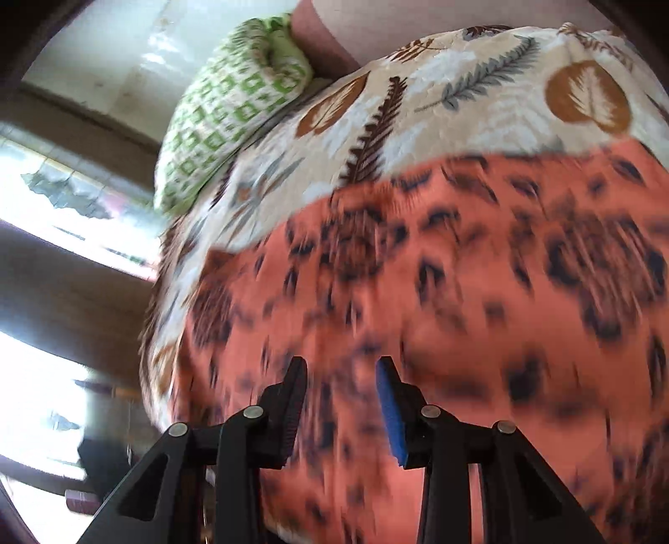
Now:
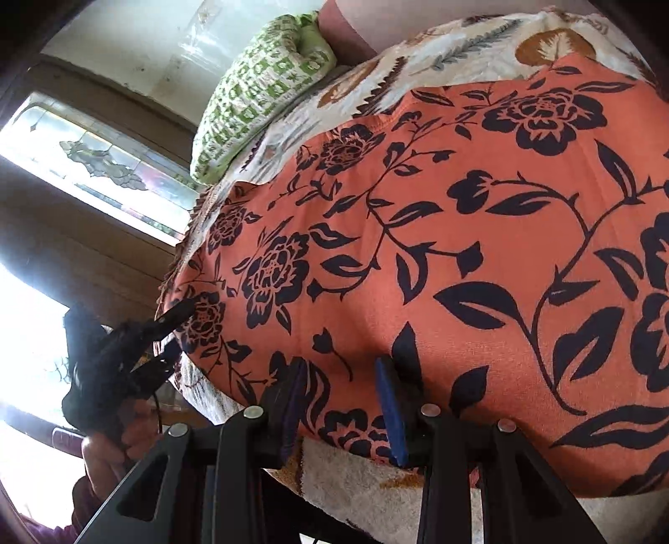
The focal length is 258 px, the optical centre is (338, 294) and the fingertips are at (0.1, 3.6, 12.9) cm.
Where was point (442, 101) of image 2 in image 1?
[482, 192]
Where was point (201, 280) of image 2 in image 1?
[197, 392]
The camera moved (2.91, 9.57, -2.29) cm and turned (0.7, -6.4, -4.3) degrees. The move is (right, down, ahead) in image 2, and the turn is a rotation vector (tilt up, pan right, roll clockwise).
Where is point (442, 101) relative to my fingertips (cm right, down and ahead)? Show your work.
Same point in image 1: (482, 192)
Lens distortion: too large to triangulate
Estimated depth ≈ 14.9 cm
Right of the camera ≈ 8.2 cm
Down from the camera ≈ -15.3 cm
From the fingertips = (right, down, depth) − fingertips = (8.2, -15.3, 14.9) − (0.1, 3.6, 12.9) = (8.1, -18.9, 2.0) cm
Between the fingers? no
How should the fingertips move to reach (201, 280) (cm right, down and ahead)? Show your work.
Same point in image 1: (197, 392)
Lens distortion: too large to triangulate
Estimated depth ≈ 25.8 cm
Right of the camera ≈ -15.3 cm
Down from the camera ≈ -1.5 cm
From the fingertips = (right, down, depth) − fingertips = (-15.3, -1.5, 25.8) − (0.1, 3.6, 12.9) = (-15.4, -5.1, 12.9) cm
Between the fingers? no
